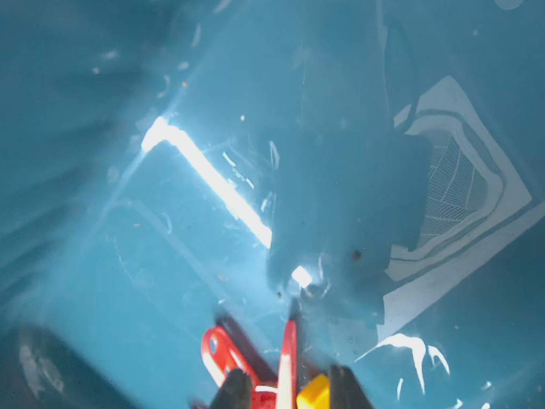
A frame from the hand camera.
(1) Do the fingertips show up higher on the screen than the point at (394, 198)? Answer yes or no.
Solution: no
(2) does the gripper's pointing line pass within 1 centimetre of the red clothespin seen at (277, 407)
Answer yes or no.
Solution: no
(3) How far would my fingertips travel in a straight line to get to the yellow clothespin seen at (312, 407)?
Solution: 2.0 centimetres
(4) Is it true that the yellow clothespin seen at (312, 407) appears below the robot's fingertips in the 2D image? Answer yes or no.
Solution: yes
